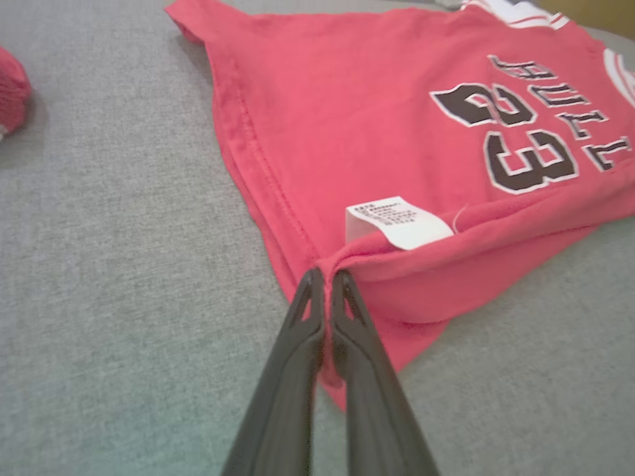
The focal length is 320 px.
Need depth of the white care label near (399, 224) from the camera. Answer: 4.5 inches.
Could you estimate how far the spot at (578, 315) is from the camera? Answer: 6.2 inches.
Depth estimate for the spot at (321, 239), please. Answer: 5.5 inches.
